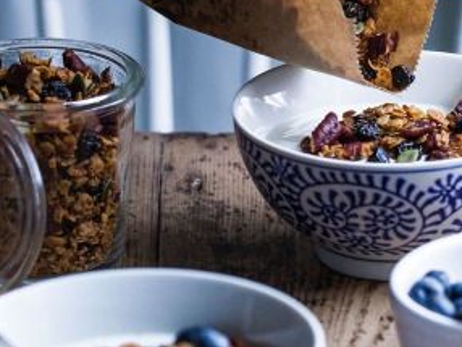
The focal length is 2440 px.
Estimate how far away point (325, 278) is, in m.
1.115
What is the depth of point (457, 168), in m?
1.071
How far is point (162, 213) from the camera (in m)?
1.189
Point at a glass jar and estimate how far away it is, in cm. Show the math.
Location: (52, 142)
Endpoints: (33, 39), (65, 271)
Span in the image = √((65 - 33)² + (271 - 39)²) = 234 px
Real span ≈ 10.6 cm
Depth = focal length · real span / span in the image = 2440 · 10.6 / 234 = 110.5 cm
